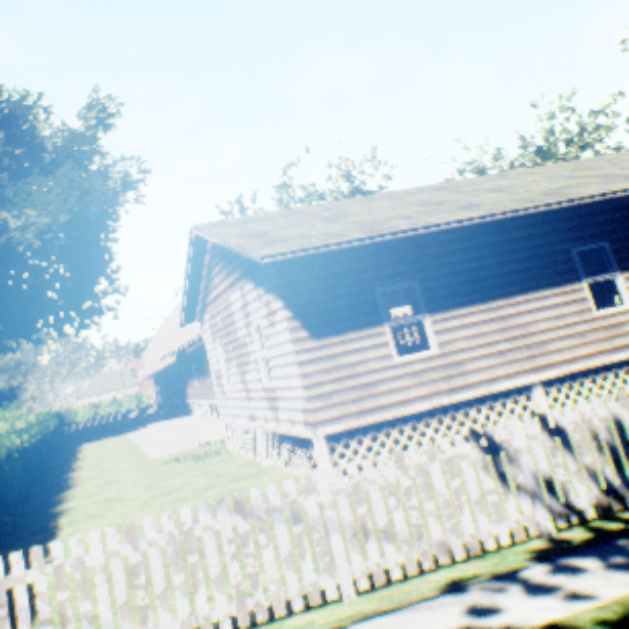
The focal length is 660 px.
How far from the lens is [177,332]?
7319cm

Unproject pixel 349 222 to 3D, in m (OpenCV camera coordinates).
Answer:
(0.74, -2.23, 15.49)

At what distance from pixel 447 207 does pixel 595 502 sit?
789cm

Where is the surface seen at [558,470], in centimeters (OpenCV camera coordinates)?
(276, 171, 878)

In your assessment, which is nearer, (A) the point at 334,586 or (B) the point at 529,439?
(A) the point at 334,586

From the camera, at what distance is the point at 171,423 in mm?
45117

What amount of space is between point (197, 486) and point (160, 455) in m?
9.49

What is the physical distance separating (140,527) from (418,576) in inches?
286

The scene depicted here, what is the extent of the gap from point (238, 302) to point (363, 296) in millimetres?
4257

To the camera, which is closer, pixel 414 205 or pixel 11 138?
pixel 414 205

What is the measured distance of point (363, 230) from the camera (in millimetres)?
14064

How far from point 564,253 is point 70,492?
619 inches

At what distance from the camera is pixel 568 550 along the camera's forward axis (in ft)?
25.6

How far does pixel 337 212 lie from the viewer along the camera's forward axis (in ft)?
57.8

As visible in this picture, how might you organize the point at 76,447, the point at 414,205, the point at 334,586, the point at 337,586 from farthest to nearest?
the point at 76,447
the point at 414,205
the point at 337,586
the point at 334,586

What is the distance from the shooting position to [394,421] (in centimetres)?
1454

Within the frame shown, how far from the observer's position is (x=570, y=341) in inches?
630

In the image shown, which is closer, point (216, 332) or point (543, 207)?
point (543, 207)

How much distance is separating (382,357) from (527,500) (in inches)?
242

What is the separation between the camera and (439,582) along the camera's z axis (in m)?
7.84

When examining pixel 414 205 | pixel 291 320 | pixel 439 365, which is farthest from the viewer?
pixel 414 205

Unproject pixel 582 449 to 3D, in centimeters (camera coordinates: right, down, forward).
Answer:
(310, 149, 892)

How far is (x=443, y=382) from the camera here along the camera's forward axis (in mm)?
14889
